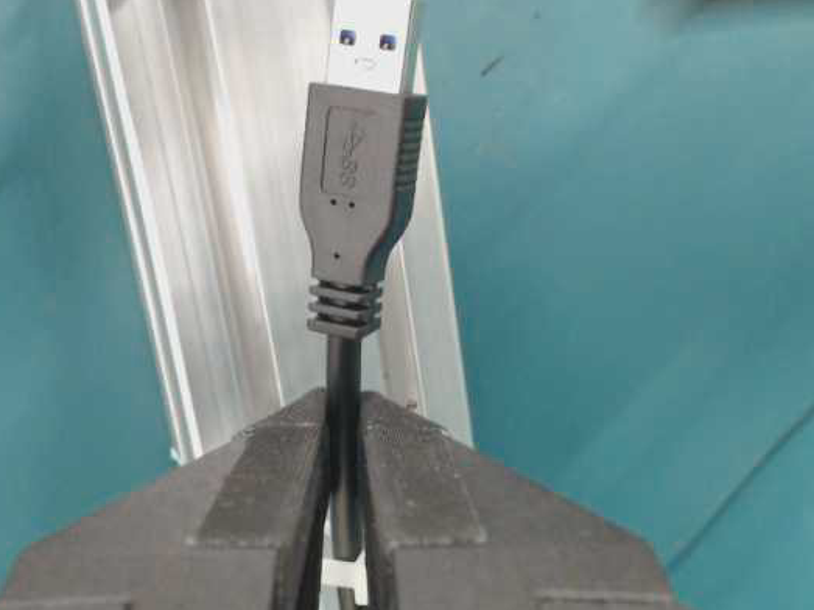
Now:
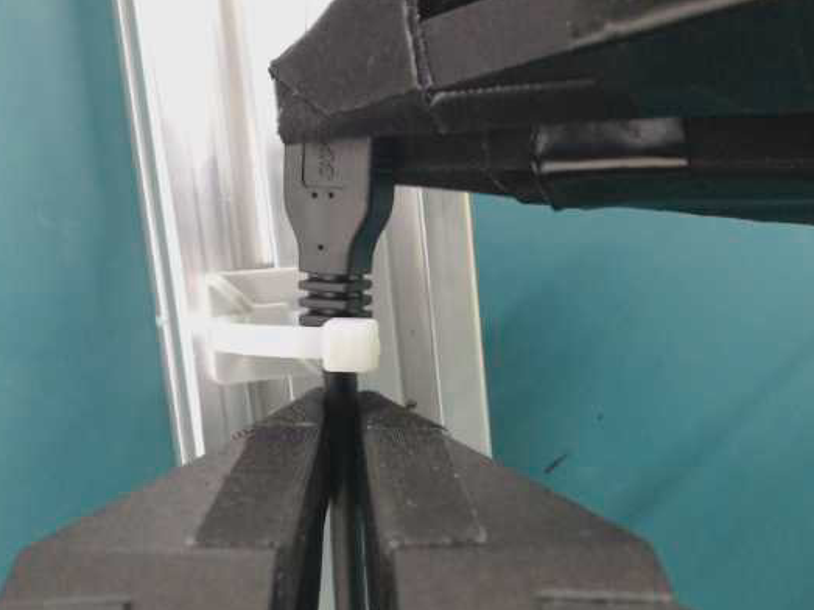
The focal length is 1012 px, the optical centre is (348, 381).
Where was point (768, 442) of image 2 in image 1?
[715, 65]
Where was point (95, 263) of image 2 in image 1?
out of view
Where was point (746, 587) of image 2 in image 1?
[695, 221]
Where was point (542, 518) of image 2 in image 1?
on the gripper
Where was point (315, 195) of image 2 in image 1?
moved
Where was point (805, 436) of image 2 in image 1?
[754, 61]
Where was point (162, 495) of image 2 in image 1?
on the gripper
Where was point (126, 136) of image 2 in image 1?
out of view
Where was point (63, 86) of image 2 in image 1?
out of view
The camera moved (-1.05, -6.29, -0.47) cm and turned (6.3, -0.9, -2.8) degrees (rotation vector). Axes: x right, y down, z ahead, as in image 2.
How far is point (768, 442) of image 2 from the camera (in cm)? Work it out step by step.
Same point in image 1: (715, 65)
Lens distortion: small
With the camera's turn undone = (715, 65) rotated by (-6.3, 0.9, 2.8) degrees = (735, 200)
Shift in y = 200 − 442 = -242 px
Pixels from centre = 200 − 381 = -181 px
Depth = (focal length × move down − pixels from centre × move ahead) ÷ shift = (1012 × (-6.29) − (-181) × (-0.47)) ÷ (-242) = (-6365.48 − 85.07) ÷ (-242) = -6450.55 ÷ (-242) = 26.7 cm
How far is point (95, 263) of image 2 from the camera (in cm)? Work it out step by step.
Same point in image 1: out of view, so can't triangulate
Depth ≈ 20.1 cm
